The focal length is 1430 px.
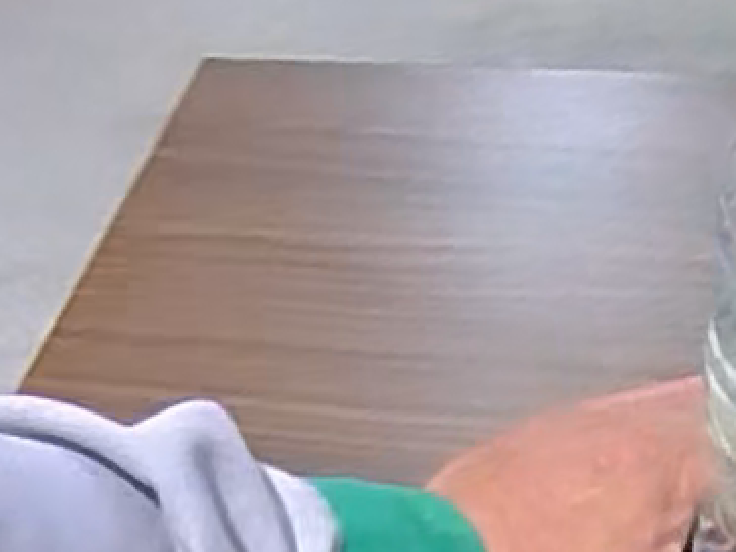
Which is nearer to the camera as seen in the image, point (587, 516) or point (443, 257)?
point (587, 516)

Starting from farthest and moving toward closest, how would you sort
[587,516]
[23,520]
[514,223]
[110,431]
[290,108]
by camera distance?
[290,108] → [514,223] → [587,516] → [110,431] → [23,520]

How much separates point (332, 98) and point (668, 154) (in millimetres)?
161

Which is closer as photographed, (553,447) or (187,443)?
(187,443)

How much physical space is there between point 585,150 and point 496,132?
4.3 centimetres

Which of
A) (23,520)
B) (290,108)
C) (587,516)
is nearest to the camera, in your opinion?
(23,520)

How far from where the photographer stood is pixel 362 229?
2.019 feet

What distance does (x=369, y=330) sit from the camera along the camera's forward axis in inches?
22.47

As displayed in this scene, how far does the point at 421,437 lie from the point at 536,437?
66 millimetres

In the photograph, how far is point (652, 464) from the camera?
1.442 ft

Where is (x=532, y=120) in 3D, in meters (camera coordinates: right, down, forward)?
(0.078, -0.073, 0.673)

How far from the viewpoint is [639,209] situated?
1.988 ft

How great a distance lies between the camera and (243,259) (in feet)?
2.007

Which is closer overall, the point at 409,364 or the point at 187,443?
the point at 187,443

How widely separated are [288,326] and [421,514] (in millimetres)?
162

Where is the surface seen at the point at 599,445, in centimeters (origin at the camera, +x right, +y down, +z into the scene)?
(7.4, 5.4, 45.7)

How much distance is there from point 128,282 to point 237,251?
0.156 ft

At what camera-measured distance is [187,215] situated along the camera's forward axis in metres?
0.632

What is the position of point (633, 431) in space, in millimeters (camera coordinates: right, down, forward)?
(85, 50, 458)

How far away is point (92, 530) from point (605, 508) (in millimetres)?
162

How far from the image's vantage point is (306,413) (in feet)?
1.796

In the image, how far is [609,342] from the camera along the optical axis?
1.850 ft

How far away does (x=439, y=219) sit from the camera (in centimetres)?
61.3
